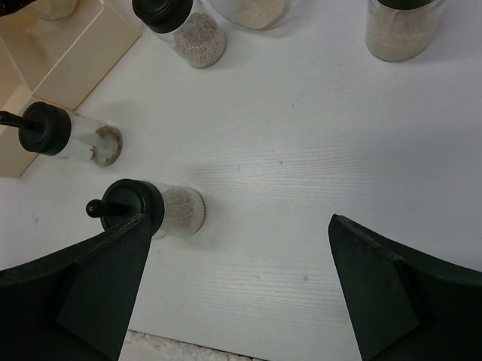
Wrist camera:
> Could you estimate how far the black-capped jar at (151, 206) is from the fingertips of the gripper, in metres? A rough figure will do.
0.15
